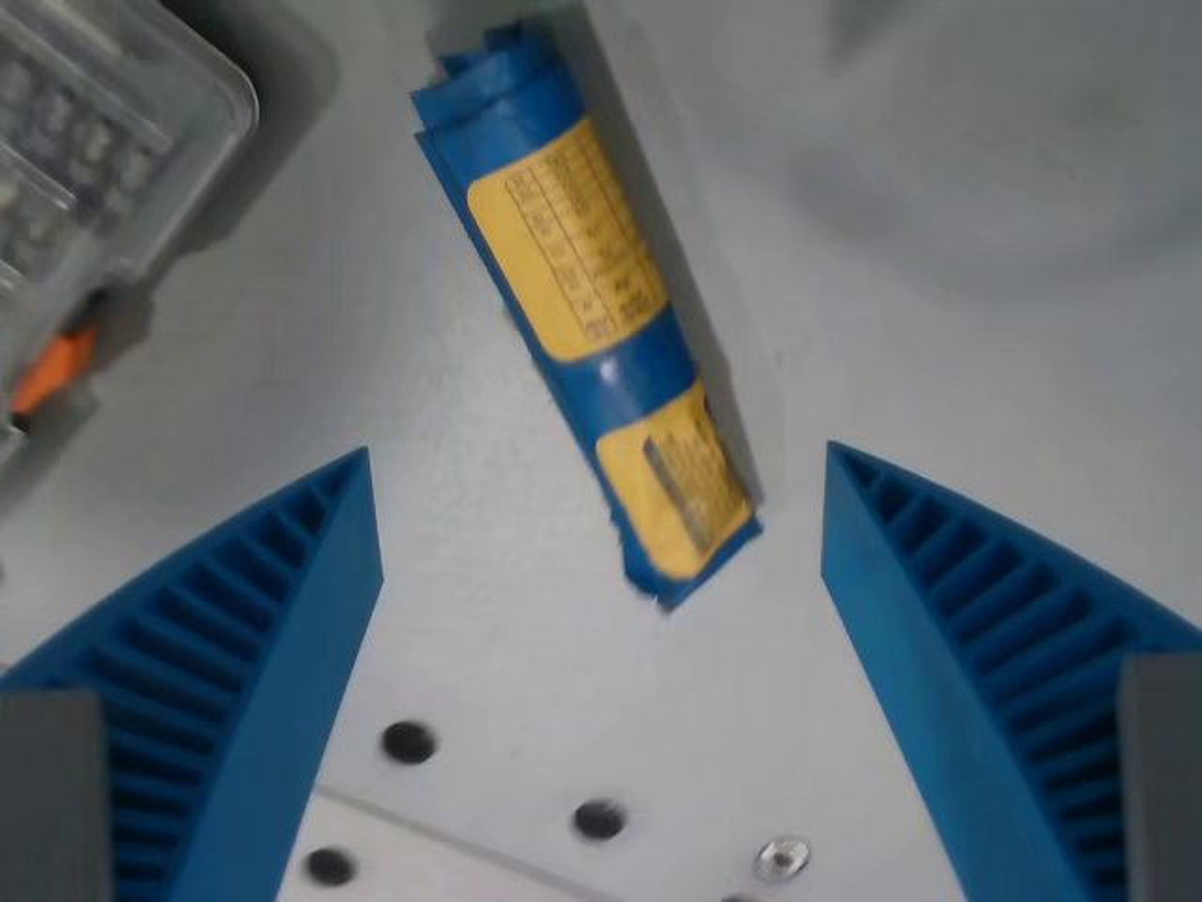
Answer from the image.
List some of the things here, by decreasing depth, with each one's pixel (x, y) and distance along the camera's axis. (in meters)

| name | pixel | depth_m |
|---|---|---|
| metal screw | [784, 857] | 0.389 |
| clear plastic organizer box | [117, 119] | 0.261 |
| blue rolled plastic packet | [509, 139] | 0.257 |

